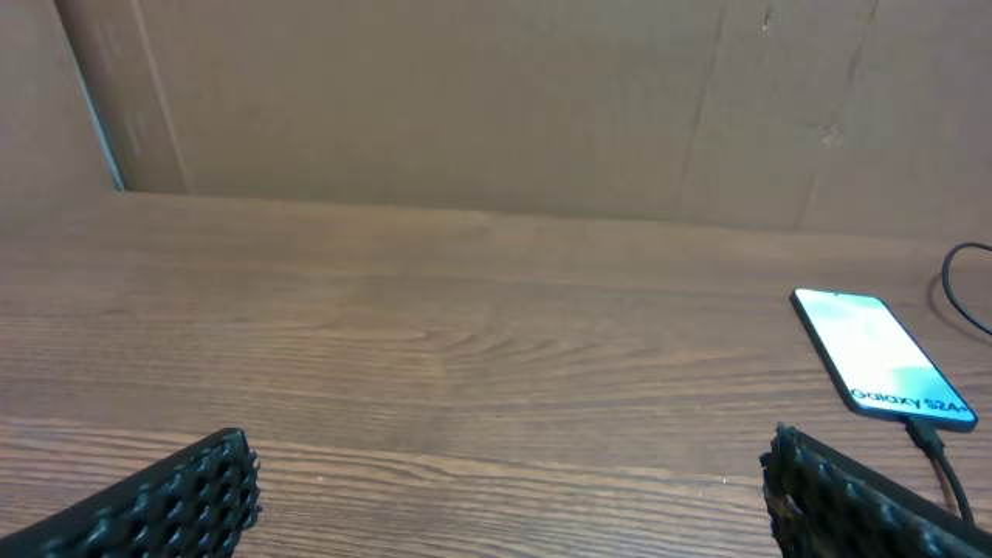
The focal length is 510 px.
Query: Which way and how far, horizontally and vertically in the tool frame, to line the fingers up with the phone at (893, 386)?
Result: right by 28.0 centimeters, then down by 15.0 centimeters
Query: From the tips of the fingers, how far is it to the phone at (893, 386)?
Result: 38.3 centimeters
